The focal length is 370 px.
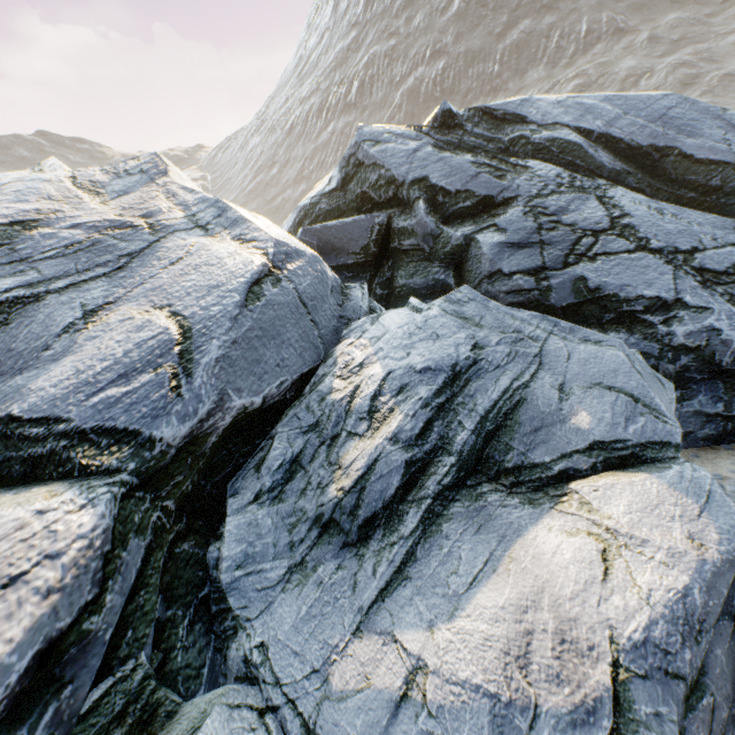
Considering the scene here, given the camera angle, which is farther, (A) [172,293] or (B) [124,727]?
(A) [172,293]

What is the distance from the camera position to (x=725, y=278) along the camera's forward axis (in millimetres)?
7480

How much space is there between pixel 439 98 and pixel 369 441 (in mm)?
78629

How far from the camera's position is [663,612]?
3074 mm

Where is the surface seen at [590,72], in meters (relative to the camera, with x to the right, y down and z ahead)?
(31.02, -40.90, 51.03)

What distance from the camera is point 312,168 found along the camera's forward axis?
72.9 metres

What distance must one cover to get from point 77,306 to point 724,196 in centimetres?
1495

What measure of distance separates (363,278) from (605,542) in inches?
373

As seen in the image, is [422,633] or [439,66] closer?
[422,633]

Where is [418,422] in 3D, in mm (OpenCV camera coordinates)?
(692, 739, 4977)

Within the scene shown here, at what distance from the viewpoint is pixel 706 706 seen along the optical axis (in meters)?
2.88

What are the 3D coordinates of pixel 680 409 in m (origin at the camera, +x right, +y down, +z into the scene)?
(6.18, 0.83, 7.26)

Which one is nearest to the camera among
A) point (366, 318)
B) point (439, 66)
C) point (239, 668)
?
point (239, 668)

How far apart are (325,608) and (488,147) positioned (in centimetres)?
1250

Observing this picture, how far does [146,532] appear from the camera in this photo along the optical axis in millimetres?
4113

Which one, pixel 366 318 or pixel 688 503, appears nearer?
pixel 688 503

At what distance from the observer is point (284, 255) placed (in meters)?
7.06

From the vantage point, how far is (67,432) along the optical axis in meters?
4.34

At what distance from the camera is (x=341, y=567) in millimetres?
4273

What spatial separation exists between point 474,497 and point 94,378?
17.0 ft

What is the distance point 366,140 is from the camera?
11305 millimetres

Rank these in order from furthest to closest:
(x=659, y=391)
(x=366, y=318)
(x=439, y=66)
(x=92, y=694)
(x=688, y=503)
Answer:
1. (x=439, y=66)
2. (x=366, y=318)
3. (x=659, y=391)
4. (x=688, y=503)
5. (x=92, y=694)

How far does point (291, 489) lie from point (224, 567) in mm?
1215
